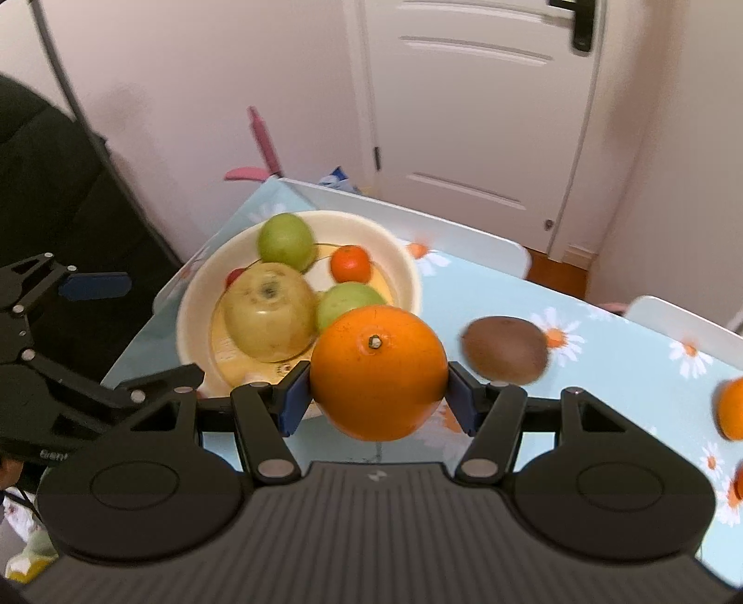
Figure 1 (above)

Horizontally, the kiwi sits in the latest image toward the right.
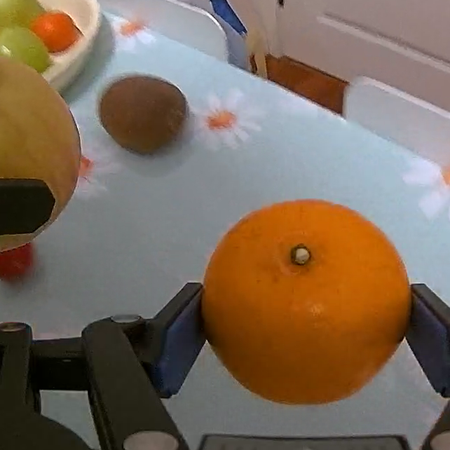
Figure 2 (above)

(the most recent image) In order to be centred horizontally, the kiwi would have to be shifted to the right.
